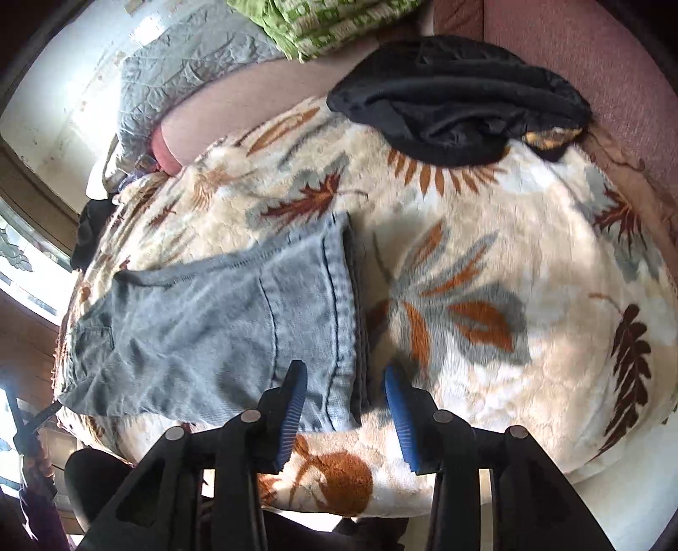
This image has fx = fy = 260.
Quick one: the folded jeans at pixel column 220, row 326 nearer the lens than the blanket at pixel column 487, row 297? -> Nope.
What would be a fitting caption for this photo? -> A gripper reaches toward a folded grey garment on a leaf-patterned blanket.
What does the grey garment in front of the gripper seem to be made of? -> It seems to be made of denim.
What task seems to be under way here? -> Someone seems to be folding or handling clothes with a gripper.
